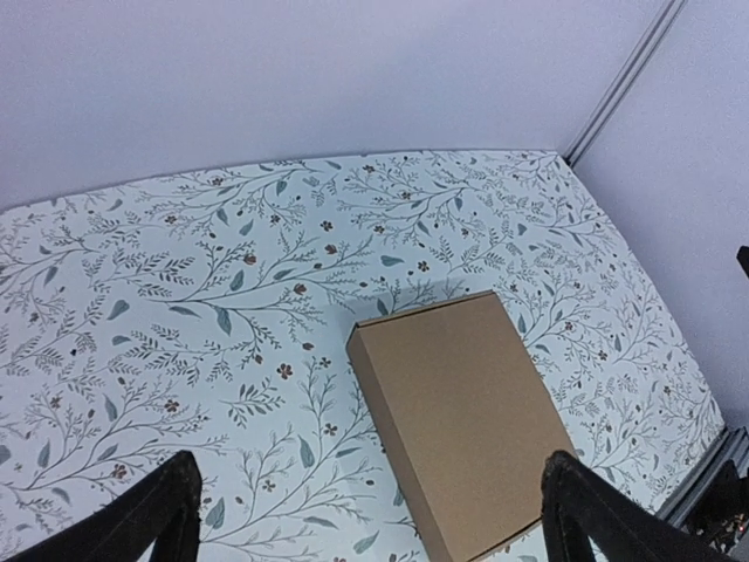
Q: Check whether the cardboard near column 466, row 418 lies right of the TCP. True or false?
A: true
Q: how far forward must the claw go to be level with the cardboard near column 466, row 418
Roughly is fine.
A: 0.21 metres
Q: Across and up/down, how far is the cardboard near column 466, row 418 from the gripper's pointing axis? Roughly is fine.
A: right 0.09 metres, down 0.19 metres
